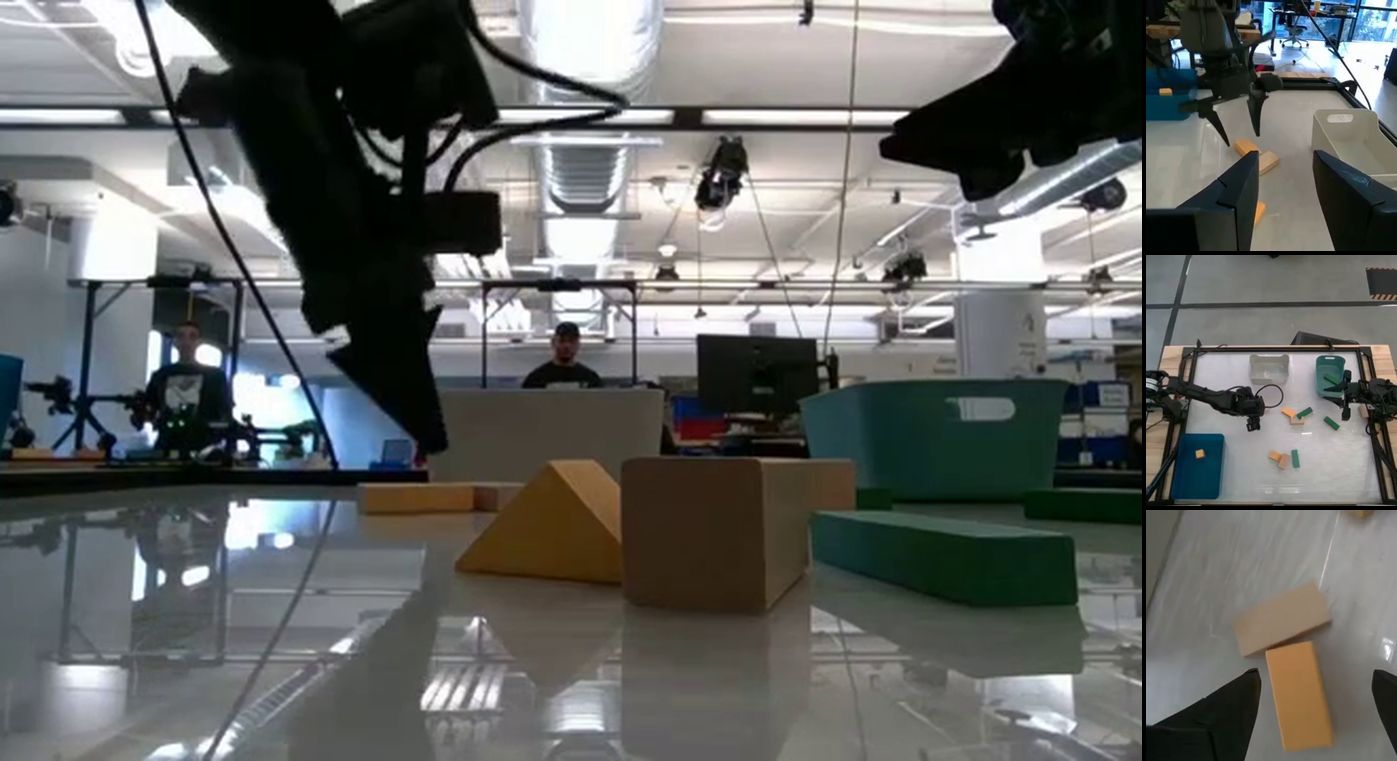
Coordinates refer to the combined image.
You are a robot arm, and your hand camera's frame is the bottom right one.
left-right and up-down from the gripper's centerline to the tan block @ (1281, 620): left by 0.02 m; up by 0.02 m
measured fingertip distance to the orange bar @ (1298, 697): 0.03 m
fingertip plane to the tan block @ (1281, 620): 0.04 m
